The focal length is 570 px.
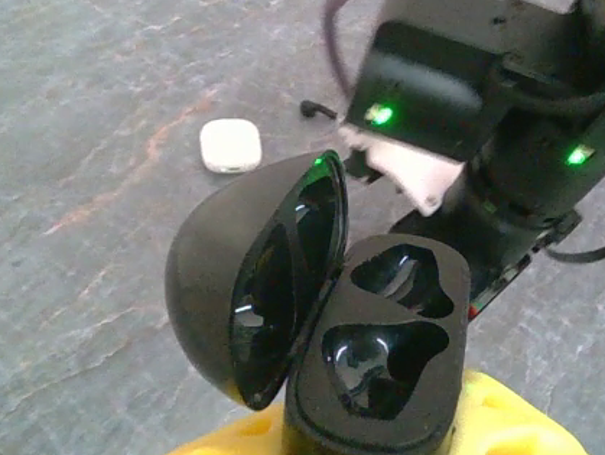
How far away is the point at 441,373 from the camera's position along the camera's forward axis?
71mm

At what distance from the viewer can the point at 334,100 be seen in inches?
19.80

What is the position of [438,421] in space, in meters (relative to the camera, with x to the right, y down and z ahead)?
(0.015, 0.022, 0.063)

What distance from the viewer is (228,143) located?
1.433 feet

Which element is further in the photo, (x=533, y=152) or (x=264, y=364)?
(x=533, y=152)

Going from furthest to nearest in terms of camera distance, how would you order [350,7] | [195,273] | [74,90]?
1. [350,7]
2. [74,90]
3. [195,273]

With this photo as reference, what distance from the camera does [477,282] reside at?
30.3 centimetres

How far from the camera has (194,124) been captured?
0.467m

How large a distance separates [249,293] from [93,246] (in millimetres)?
352

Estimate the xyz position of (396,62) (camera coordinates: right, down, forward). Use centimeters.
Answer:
(3.8, -6.7, 22.7)

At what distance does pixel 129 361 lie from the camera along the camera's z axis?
1.177 ft

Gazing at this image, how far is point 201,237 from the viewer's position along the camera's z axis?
70mm

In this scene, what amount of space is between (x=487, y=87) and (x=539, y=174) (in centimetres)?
5.0

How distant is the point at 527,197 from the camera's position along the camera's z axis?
256 mm

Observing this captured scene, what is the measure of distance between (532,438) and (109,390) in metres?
0.321

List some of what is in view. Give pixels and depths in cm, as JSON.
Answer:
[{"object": "tabletop", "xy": [72, 39], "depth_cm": 50.1}, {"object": "white case", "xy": [228, 142], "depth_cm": 43.7}, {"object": "open black charging case", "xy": [377, 356], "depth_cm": 7.8}]

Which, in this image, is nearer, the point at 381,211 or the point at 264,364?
the point at 264,364

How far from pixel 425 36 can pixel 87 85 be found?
344 millimetres
